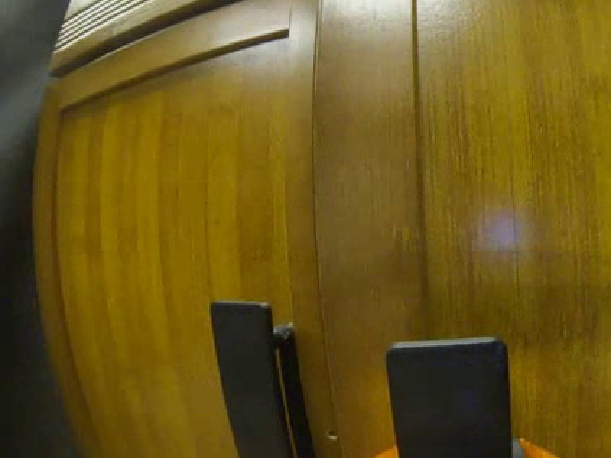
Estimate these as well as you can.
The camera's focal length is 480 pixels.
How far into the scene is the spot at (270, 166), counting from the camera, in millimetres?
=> Roughly 184 mm from the viewpoint.
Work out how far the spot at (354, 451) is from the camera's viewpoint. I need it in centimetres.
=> The camera is 14.0 cm from the spot at (354, 451).
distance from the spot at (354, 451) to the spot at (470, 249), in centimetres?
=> I get 8.7 cm.
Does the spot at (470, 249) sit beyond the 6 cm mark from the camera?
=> yes
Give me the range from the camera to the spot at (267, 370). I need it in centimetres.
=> I'd say 15.1 cm.
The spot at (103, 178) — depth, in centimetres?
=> It's 22.9 cm away.
